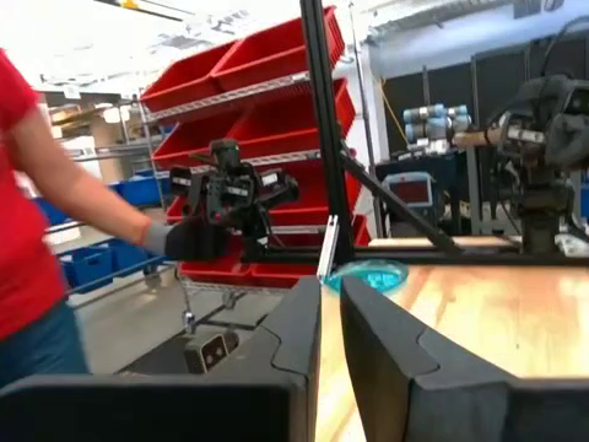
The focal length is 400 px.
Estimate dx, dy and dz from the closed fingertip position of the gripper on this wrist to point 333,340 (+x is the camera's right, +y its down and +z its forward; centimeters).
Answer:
(4.3, 14.3, 42.8)

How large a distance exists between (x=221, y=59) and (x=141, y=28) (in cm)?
241.8

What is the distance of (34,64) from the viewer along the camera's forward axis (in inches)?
157.08

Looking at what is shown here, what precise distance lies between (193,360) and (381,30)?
204.13 inches

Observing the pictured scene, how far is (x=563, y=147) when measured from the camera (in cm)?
48.6

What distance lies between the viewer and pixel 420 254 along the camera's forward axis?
78.1cm

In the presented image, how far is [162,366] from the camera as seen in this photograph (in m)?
2.227

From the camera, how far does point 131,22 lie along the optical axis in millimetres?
4042

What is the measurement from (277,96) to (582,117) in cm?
152.0

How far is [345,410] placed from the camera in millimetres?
394

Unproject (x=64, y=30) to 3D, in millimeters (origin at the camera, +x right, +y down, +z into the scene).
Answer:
(-2354, -1950, 4008)

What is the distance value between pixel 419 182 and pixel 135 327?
2240 millimetres

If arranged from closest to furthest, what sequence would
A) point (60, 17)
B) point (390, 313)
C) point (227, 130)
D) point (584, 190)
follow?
point (390, 313)
point (227, 130)
point (584, 190)
point (60, 17)

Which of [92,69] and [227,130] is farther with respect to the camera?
[92,69]

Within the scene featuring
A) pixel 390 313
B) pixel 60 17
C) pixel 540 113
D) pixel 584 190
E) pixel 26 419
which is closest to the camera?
pixel 26 419

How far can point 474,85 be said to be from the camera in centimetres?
432.5

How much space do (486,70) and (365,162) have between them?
2.934 m

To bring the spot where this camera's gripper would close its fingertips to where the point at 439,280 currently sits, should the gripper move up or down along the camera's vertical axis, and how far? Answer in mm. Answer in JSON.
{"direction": "down", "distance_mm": 84}

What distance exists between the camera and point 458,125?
296.8 centimetres

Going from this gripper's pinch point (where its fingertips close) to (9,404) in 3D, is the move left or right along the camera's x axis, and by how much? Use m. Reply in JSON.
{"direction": "left", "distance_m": 0.035}

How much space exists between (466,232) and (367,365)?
3074 millimetres

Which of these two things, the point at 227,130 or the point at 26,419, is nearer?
the point at 26,419

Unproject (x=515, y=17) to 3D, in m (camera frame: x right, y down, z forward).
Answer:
(2.323, -2.131, 4.158)

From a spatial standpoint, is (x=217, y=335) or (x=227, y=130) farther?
(x=227, y=130)

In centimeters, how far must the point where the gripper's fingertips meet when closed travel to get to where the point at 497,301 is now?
55.8

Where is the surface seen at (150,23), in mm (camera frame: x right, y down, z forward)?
(-1464, -1997, 3995)

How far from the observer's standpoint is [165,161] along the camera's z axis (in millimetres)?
2295
